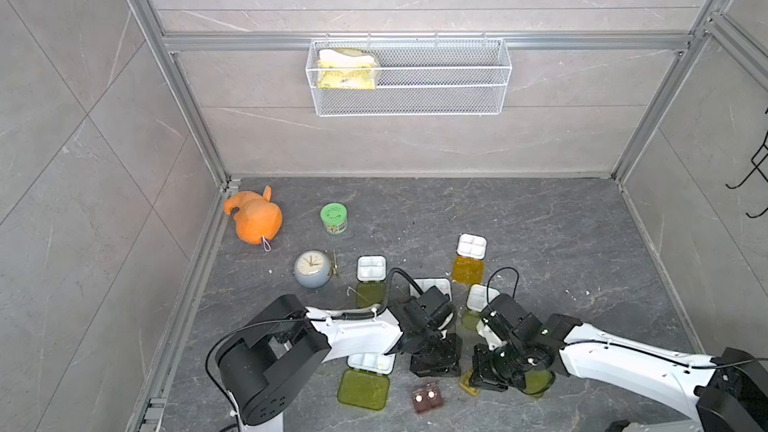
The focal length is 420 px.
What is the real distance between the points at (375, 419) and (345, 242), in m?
0.44
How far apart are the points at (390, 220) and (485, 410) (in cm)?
51.9
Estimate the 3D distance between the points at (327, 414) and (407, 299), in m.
0.30
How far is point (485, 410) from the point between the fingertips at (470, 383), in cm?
6.1
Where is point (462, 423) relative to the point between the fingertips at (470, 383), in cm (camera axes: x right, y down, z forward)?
-1.7, 7.0, -1.5
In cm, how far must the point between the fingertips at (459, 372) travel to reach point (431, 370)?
9.8
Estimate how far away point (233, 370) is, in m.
0.48
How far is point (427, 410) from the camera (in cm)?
81.8
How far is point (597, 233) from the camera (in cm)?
110.6
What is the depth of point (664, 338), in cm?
92.0
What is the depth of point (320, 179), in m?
1.23
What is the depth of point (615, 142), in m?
1.19
